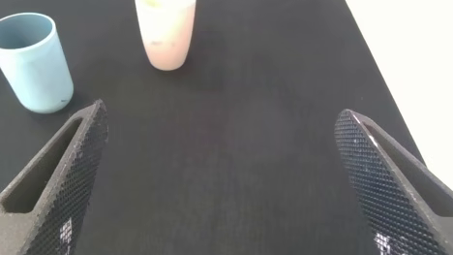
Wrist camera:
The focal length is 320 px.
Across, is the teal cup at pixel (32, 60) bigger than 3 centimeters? Yes.
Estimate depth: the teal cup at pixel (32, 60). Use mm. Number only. 325
